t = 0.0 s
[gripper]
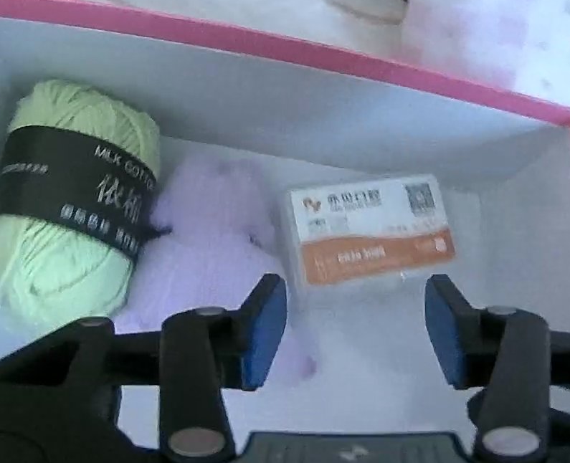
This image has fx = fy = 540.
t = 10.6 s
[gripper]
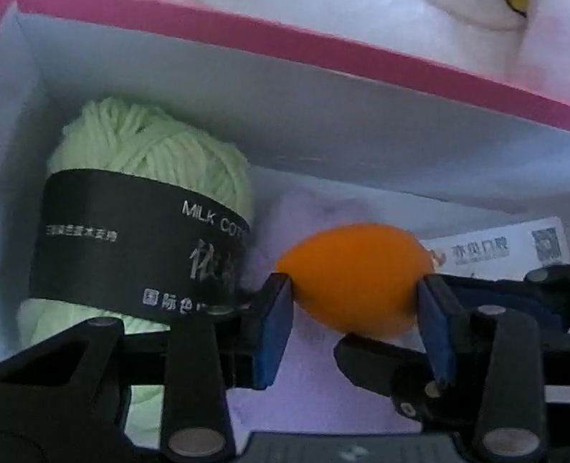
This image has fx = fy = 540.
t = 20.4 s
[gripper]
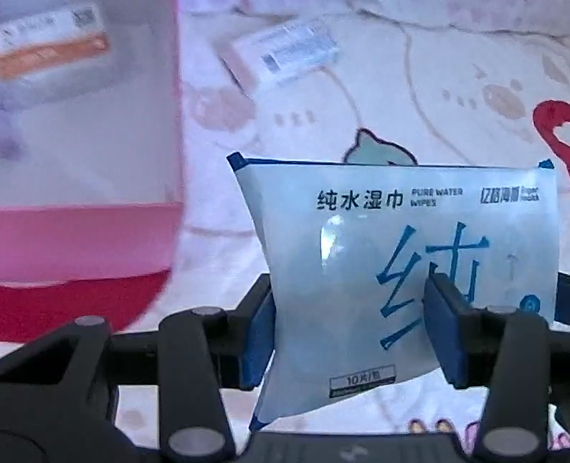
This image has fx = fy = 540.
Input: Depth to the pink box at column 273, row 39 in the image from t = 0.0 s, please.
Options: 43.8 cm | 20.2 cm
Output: 20.2 cm
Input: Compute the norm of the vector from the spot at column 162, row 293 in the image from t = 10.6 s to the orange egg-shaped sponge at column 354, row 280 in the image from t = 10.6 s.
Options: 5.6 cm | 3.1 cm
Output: 5.6 cm
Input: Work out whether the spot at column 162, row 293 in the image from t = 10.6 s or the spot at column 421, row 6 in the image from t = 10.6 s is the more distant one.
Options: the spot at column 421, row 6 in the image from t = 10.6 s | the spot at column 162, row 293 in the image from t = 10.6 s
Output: the spot at column 421, row 6 in the image from t = 10.6 s
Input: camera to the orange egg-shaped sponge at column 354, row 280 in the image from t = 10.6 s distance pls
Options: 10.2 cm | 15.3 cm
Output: 15.3 cm
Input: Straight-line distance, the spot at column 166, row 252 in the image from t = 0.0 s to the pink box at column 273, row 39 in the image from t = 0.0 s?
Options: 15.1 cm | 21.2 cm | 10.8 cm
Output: 10.8 cm
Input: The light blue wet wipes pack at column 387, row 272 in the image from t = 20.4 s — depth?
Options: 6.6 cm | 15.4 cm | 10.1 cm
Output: 15.4 cm
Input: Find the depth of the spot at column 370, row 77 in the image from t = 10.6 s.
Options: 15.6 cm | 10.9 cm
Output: 15.6 cm
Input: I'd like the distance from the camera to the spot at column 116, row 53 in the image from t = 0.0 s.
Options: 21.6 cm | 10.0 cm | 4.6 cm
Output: 21.6 cm
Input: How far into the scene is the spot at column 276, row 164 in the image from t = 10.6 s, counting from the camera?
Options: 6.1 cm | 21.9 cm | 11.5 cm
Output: 21.9 cm
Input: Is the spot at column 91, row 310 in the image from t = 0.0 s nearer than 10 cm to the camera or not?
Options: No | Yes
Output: No
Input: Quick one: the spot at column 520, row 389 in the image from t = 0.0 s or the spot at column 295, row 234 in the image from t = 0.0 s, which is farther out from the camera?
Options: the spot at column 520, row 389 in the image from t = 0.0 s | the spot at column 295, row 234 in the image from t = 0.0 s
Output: the spot at column 295, row 234 in the image from t = 0.0 s
